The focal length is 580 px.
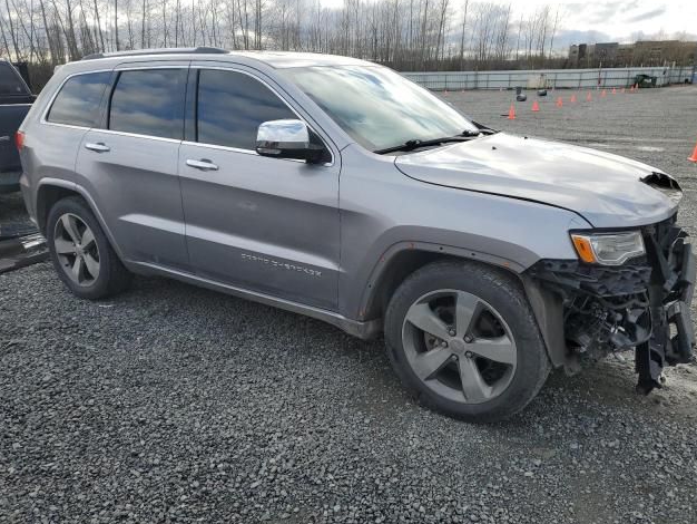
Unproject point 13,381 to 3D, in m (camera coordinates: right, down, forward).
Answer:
(-2.01, 0.72, 3.47)

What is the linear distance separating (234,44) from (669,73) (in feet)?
139

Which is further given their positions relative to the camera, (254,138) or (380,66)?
(380,66)

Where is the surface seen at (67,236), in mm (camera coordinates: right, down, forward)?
(-2283, -204, 4676)

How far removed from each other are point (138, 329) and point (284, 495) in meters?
2.12

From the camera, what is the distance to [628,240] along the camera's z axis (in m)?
2.58

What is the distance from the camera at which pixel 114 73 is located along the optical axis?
13.9 feet

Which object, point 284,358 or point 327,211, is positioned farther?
point 284,358

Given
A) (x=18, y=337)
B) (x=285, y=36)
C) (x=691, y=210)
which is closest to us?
(x=18, y=337)

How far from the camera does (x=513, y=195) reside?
265 cm

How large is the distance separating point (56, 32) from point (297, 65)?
37.5 m

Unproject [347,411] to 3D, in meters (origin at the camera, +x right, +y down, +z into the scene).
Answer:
(0.00, 0.82, 3.14)

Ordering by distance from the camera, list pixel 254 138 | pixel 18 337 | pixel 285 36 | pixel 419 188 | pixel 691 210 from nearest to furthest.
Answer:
pixel 419 188 → pixel 254 138 → pixel 18 337 → pixel 691 210 → pixel 285 36

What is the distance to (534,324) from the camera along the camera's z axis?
8.76 ft

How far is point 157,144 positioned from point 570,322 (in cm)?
279

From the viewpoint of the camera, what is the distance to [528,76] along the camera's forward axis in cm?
5653

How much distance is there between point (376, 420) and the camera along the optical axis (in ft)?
10.0

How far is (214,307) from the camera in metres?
4.51

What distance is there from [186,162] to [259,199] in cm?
65

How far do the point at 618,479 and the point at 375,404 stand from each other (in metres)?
1.24

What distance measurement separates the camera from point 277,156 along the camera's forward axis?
3.26 m

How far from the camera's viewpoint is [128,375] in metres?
3.53
